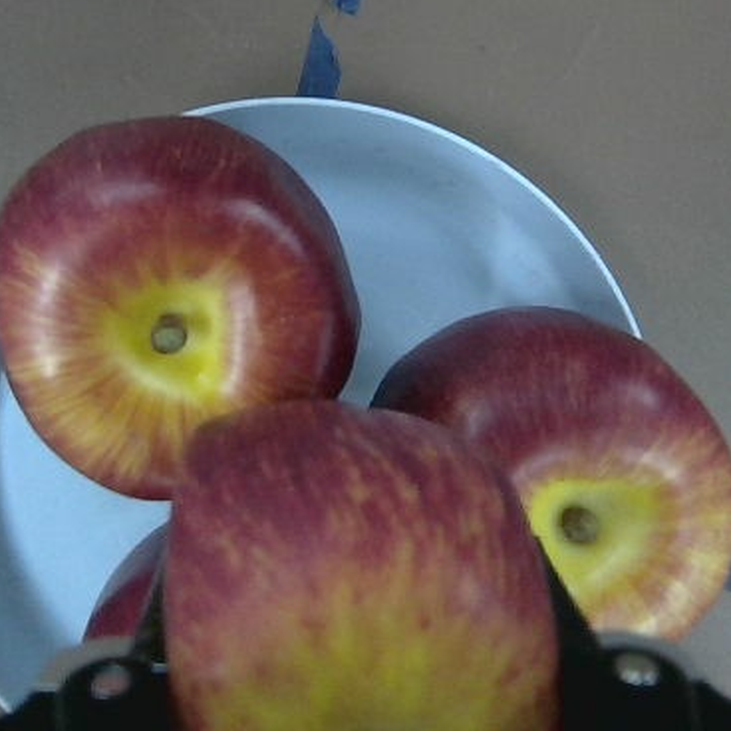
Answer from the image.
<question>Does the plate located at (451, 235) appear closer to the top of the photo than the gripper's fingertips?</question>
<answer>yes</answer>
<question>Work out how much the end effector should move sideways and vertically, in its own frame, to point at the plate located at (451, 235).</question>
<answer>right: 3.0 cm / up: 5.7 cm</answer>
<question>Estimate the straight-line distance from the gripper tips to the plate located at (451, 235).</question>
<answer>10.1 cm</answer>
